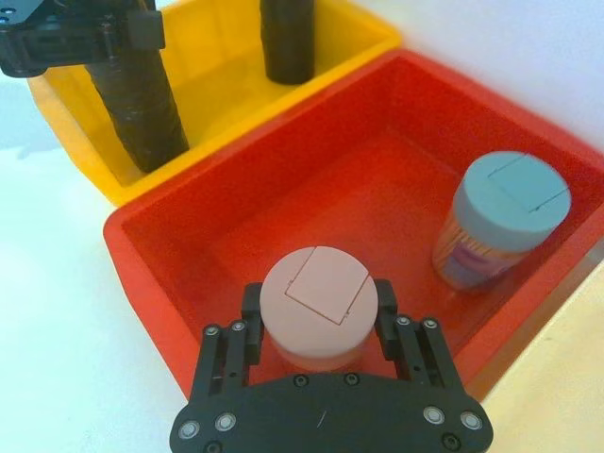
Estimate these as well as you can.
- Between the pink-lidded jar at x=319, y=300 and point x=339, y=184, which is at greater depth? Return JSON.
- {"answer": "point x=339, y=184"}
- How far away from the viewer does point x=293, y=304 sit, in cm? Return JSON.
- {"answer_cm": 16}
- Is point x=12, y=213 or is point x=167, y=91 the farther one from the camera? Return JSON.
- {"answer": "point x=12, y=213"}
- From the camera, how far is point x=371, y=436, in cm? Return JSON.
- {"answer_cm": 10}
